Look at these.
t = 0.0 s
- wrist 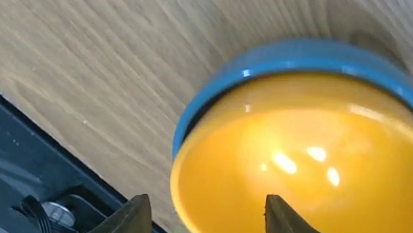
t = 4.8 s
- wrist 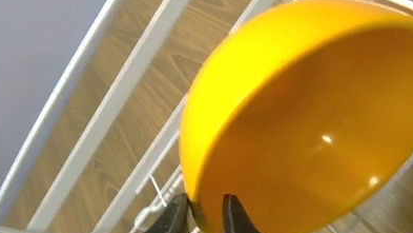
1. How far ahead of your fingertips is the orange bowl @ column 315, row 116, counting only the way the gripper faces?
0.058 m.
